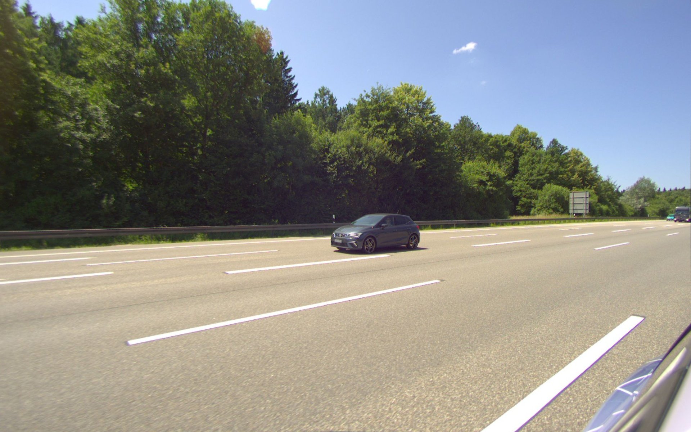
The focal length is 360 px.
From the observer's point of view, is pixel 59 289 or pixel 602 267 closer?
pixel 59 289

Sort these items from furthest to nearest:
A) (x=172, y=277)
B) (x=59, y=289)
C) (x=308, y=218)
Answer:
(x=308, y=218) → (x=172, y=277) → (x=59, y=289)

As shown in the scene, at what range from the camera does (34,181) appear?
20.0 meters

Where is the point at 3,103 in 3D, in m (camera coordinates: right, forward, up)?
(-16.41, 17.37, 5.08)

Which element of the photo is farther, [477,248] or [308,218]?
[308,218]

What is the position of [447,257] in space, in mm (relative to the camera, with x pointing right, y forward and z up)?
(3562, 11975, -1473)

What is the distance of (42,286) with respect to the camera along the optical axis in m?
7.20

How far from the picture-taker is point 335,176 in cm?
3024

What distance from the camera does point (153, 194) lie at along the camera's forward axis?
22.3 metres

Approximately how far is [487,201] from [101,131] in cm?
4318

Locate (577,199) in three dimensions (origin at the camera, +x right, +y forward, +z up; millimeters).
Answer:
(42246, 63838, 2057)

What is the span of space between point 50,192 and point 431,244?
20.4 m

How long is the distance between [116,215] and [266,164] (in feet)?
33.5

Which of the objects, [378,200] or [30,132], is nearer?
[30,132]

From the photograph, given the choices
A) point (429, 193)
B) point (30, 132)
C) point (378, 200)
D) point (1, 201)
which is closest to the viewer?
point (1, 201)

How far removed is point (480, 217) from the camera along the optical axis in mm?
44212

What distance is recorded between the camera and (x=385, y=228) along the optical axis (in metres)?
13.7

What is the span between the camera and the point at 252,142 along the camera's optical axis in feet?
88.4

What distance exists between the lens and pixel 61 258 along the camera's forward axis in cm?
1129

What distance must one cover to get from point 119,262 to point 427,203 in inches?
1352

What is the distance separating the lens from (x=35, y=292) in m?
6.66

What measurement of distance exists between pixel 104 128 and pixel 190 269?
16.7 m

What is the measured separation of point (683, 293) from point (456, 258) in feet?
18.3
